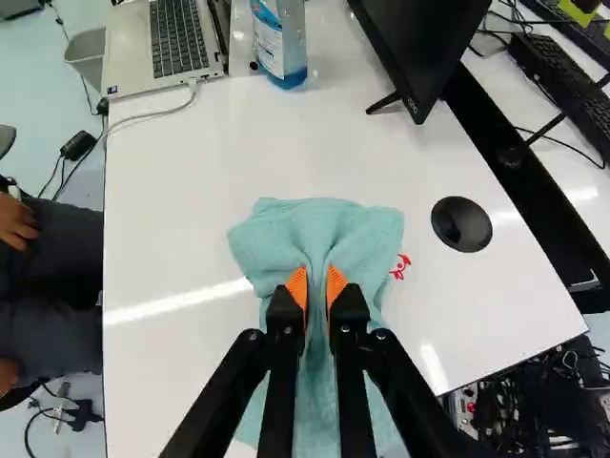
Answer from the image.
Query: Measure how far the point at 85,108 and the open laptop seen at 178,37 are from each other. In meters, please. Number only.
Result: 1.594
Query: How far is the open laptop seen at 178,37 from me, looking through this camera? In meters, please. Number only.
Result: 0.449
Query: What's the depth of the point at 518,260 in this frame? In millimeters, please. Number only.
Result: 316
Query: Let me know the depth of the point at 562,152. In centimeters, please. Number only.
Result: 37.6
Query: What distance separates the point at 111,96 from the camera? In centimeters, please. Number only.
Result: 39.3
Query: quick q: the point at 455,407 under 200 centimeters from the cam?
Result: yep
